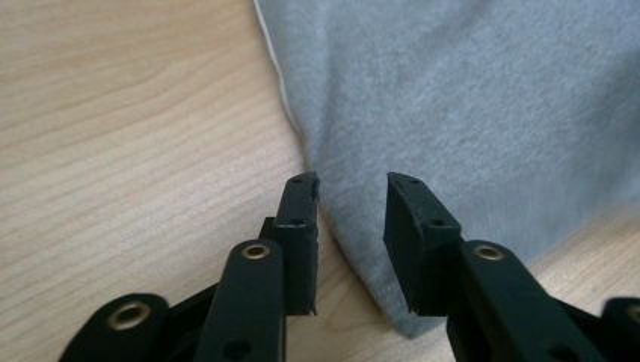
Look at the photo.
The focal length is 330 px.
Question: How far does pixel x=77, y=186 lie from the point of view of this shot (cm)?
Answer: 12 centimeters

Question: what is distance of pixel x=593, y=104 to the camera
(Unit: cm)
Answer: 17 centimeters

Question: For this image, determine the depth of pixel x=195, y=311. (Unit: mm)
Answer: 66 millimeters

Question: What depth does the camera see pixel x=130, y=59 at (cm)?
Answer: 15 centimeters

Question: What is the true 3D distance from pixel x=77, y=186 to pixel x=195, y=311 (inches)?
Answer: 4 inches

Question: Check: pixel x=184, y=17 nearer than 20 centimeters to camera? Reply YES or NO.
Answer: YES

